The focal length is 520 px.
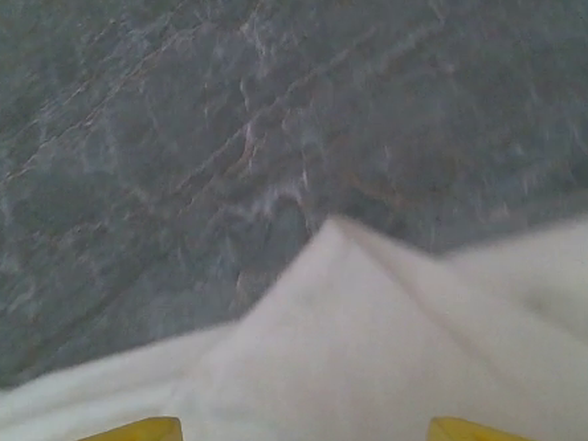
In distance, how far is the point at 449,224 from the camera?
158 mm

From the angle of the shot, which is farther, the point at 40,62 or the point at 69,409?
the point at 40,62

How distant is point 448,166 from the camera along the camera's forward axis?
0.532ft

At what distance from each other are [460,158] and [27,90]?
217mm

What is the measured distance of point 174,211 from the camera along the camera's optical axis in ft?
0.672

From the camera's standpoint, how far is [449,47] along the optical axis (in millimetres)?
171

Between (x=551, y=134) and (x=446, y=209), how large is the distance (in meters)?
0.037

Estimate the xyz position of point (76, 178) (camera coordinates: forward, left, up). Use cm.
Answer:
(23.3, 9.7, 1.9)

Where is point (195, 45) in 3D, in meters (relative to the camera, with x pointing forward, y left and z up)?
(0.221, 0.041, 0.073)

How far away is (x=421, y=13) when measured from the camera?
179 millimetres

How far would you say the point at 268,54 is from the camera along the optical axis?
0.203 m

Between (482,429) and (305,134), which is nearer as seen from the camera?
(482,429)

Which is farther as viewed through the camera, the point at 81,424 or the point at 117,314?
the point at 117,314

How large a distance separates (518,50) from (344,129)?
0.059 m

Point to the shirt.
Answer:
(325, 331)

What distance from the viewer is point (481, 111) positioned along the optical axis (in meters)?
0.162

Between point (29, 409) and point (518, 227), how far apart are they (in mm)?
188

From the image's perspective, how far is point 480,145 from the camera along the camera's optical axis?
0.159m
